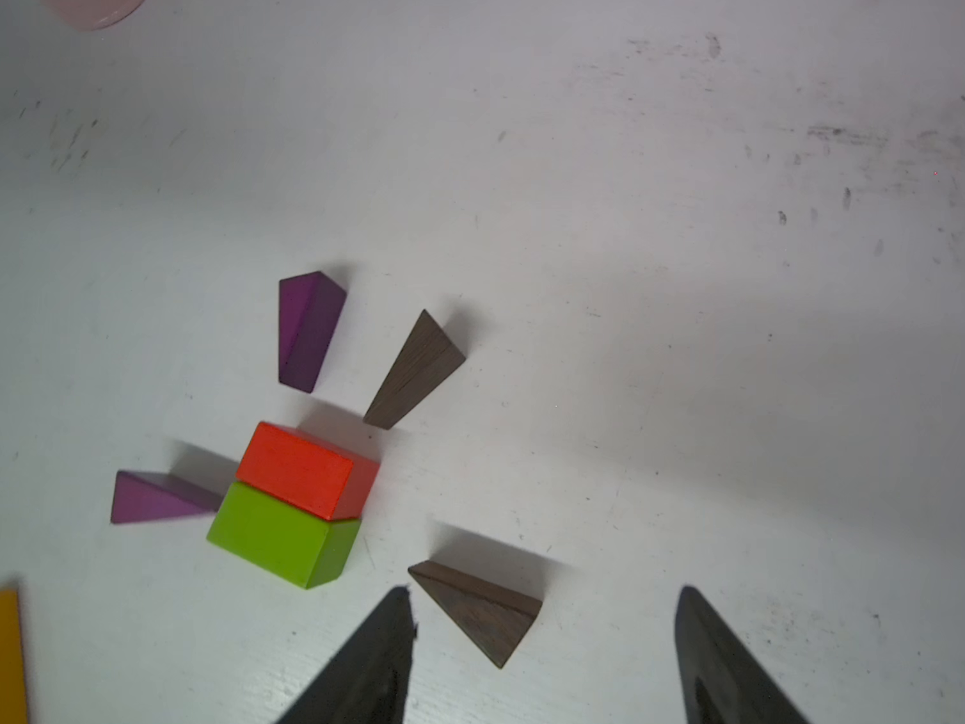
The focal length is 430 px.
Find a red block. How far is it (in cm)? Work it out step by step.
Location: (307, 472)
Edges: (247, 448), (366, 497)
Size in the image = sqrt((366 - 247)^2 + (497 - 448)^2) = 129 px
Physical size: about 6.7 cm
Depth = focal length * physical size / size in the image = 430 * 6.7 / 129 = 22.3 cm
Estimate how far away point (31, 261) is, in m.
0.313
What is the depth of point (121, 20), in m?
0.373
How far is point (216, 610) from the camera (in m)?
0.236
